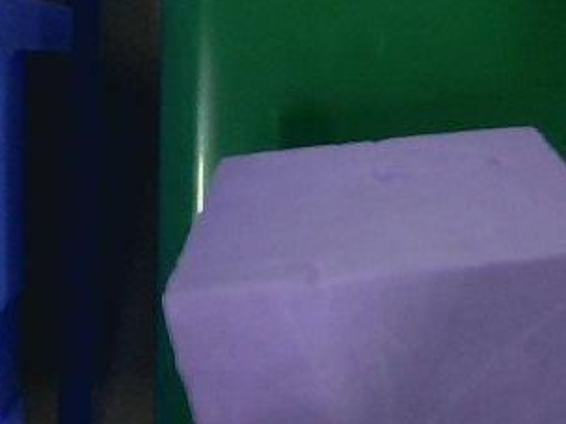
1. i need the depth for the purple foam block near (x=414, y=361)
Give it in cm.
12.0 centimeters
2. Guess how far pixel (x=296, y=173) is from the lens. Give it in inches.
5.8 inches
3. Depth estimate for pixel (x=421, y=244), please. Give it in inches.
4.8 inches
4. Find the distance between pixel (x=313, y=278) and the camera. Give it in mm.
117 millimeters
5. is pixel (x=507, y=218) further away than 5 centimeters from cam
Yes
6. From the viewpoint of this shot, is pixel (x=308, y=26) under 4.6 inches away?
No
